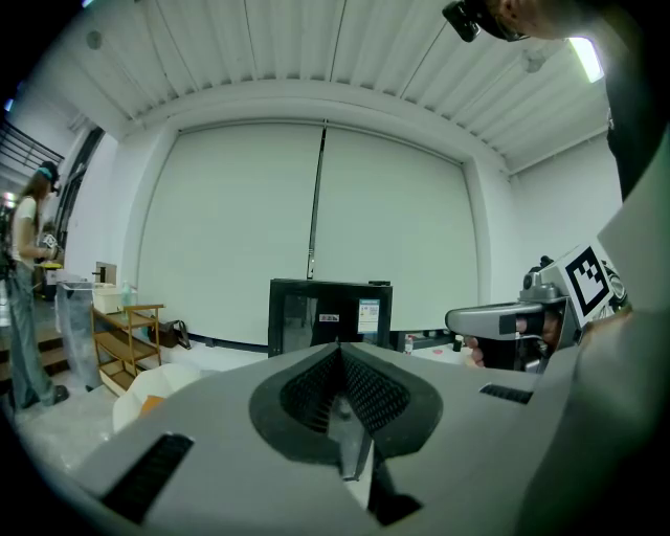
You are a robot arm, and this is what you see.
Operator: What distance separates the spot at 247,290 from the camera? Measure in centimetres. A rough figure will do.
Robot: 109
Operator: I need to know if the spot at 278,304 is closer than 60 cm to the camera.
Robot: Yes.
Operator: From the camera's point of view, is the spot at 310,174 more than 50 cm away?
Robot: Yes.
